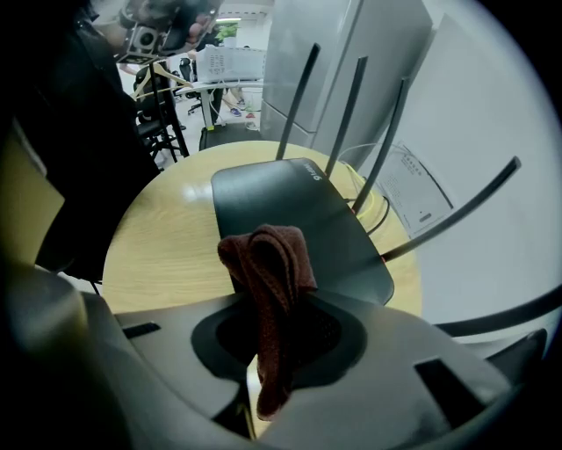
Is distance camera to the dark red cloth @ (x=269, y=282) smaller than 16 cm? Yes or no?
Yes
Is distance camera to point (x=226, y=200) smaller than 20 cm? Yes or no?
Yes
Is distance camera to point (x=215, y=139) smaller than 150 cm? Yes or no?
Yes
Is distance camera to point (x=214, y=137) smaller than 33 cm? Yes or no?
No
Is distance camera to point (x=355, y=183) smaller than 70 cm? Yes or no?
Yes
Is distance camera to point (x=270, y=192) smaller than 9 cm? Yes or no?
No
